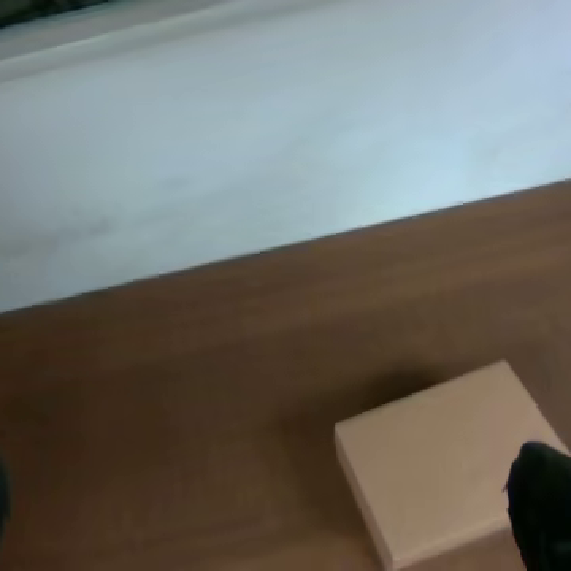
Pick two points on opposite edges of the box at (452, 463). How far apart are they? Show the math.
Physical size ≈ 20.0 cm
Edge pixels: (358, 501), (548, 425)
Apparent size = √((548 - 358)² + (501 - 425)²) = 205 px
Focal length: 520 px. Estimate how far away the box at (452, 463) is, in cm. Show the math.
Distance from the camera = focal length × physical size / apparent size = 520 × 20.0 / 205 = 50.7 cm
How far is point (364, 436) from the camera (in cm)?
51.9
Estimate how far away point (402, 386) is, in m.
0.656
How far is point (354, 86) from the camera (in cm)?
62.0
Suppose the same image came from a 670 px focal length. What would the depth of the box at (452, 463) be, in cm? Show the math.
Distance from the camera = focal length × physical size / apparent size = 670 × 20.0 / 205 = 65.4 cm
